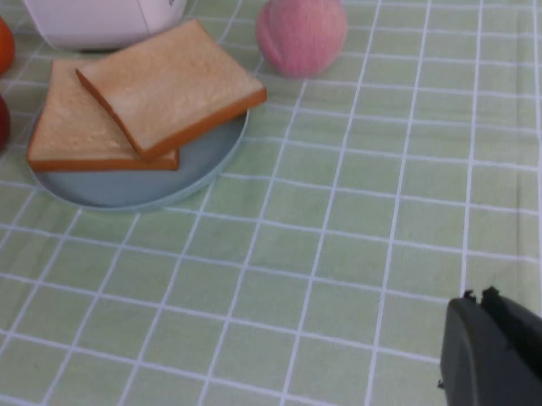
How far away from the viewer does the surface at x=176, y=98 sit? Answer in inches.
About 16.4 in
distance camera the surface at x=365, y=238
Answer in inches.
About 14.2 in
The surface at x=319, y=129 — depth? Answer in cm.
About 43.1 cm
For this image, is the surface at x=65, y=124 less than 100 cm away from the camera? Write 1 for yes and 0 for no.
1
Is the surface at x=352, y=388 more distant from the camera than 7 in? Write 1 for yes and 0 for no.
1
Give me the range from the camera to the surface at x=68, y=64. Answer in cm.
About 46.4 cm
